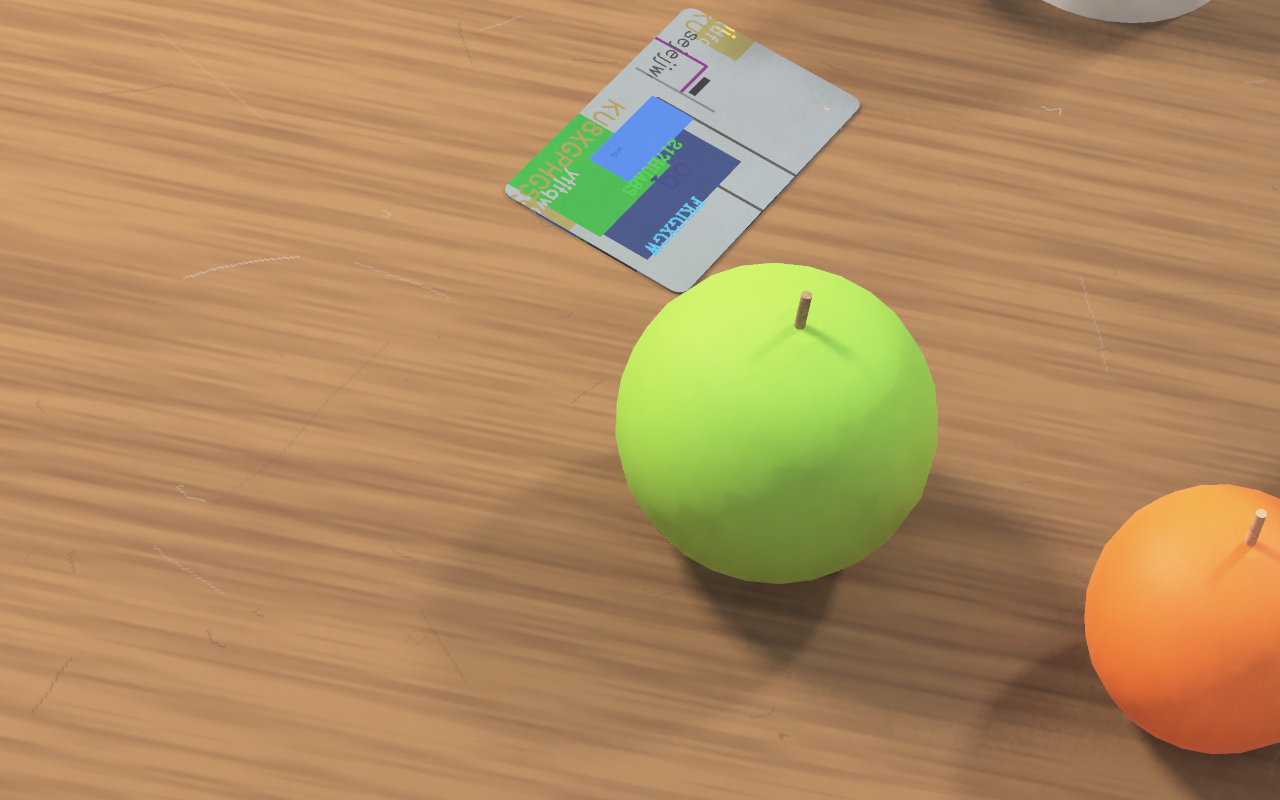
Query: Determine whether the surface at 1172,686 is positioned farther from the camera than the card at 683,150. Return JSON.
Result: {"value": false}
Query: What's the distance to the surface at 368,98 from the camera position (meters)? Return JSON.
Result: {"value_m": 1.004}
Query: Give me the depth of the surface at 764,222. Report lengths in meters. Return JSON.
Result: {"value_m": 0.993}
